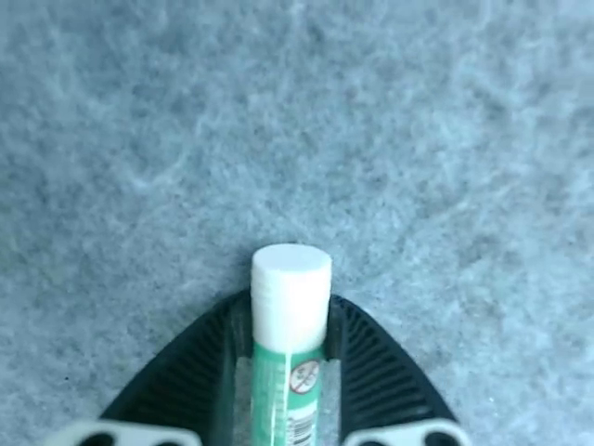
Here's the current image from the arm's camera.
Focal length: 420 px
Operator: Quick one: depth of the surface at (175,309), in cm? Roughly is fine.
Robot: Estimated at 12 cm.
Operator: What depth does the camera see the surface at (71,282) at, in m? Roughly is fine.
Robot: Estimated at 0.12 m.
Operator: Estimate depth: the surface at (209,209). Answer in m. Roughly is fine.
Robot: 0.11 m.
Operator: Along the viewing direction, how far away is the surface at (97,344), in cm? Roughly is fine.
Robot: Depth: 12 cm.
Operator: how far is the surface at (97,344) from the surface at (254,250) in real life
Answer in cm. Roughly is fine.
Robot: Straight line: 6 cm.
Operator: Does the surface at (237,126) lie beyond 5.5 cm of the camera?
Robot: yes
